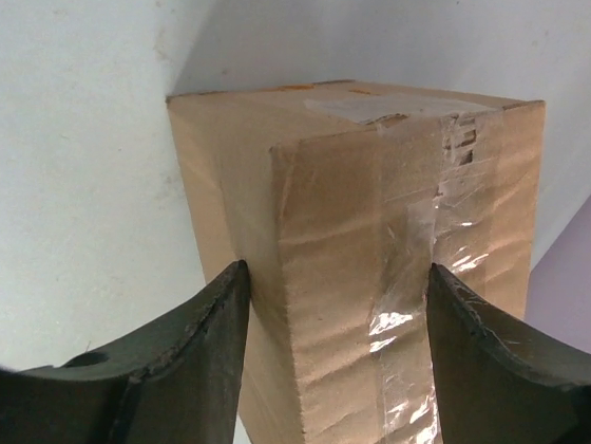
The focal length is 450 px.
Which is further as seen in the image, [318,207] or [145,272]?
[145,272]

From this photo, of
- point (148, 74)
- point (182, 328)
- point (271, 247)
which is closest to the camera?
point (182, 328)

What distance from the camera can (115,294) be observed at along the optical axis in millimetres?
237

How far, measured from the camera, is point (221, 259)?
0.582ft

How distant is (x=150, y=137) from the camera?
8.03 inches

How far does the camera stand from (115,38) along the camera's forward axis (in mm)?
175

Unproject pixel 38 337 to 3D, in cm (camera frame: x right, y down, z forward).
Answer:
(-11.8, 5.3, 22.3)

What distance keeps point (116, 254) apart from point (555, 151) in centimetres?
53.1

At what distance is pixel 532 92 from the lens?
415mm

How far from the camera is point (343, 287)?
4.83 inches

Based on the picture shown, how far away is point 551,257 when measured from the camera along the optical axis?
809mm

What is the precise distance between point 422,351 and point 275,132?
0.289 feet

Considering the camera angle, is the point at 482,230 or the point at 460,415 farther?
the point at 482,230

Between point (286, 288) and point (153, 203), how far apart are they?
0.127m

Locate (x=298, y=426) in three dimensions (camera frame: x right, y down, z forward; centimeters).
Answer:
(0.1, 6.1, 13.7)

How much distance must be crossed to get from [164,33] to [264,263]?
0.369ft

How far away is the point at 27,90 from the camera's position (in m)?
0.167

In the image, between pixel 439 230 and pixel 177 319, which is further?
pixel 439 230

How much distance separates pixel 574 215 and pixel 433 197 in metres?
0.811

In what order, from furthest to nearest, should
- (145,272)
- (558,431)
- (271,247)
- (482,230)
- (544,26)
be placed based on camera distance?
1. (544,26)
2. (145,272)
3. (482,230)
4. (271,247)
5. (558,431)

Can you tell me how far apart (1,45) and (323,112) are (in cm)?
10.7

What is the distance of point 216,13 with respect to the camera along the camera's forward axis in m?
0.191

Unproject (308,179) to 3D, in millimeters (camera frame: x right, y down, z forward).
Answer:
(3, -10, 107)
